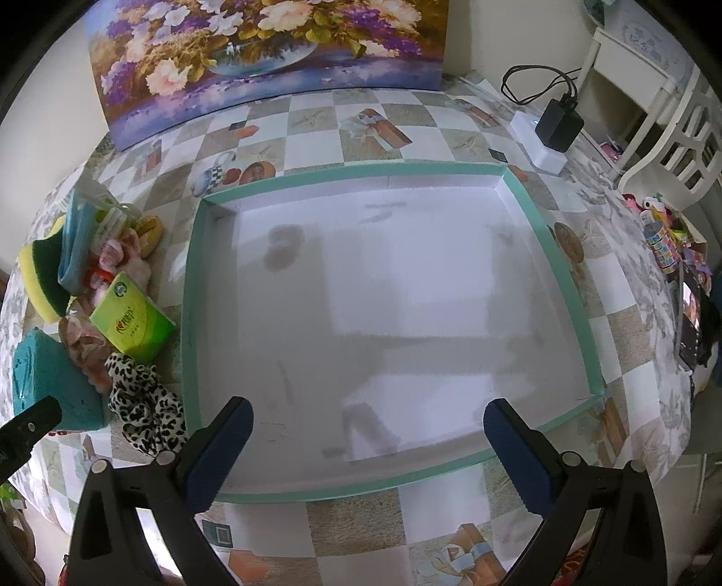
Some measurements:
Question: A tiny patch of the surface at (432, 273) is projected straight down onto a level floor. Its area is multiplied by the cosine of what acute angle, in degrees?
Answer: 0

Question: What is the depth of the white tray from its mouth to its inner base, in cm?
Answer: 2.1

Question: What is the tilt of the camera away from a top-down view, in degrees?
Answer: 25

